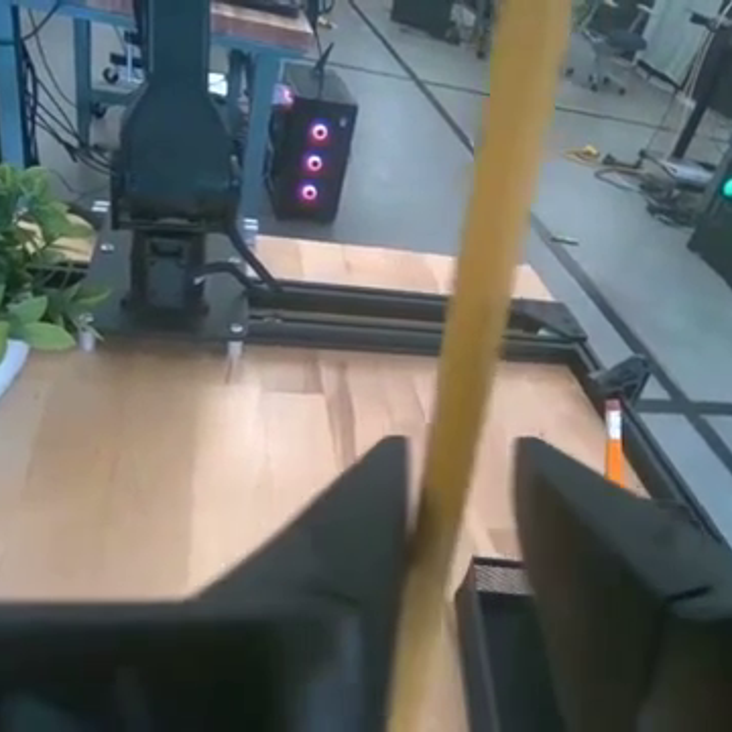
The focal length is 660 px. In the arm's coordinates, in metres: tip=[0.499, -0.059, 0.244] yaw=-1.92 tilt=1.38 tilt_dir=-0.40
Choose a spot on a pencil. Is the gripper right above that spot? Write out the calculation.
Pencil: at (480, 242)
Where the gripper would land: below the image
Gap right in the image ~ -0.012 m
Gap up in the image ~ -0.014 m, after correcting for the viewing angle (in raw pixels, the point is above the landing spot)
Image right, in the arm's axes = (cos(yaw), sin(yaw)) = (cos(-1.92), sin(-1.92)) = (-0.342, -0.940)
Image up, in the arm's axes = (-sin(yaw), cos(yaw)) = (0.940, -0.342)
Move = gap right * image right + gap up * image up = -0.012 * (-0.342, -0.940) + (-0.014) * (0.940, -0.342) = (-0.009, 0.016) m
New position = tip + move = (0.499, -0.059) + (-0.009, 0.016) = (0.490, -0.043) m
Distance to move = sqrt((-0.009)**2 + 0.016**2) = 0.018 m
Lined up (within 0.02 m)? 0.018 < 0.02, so yes
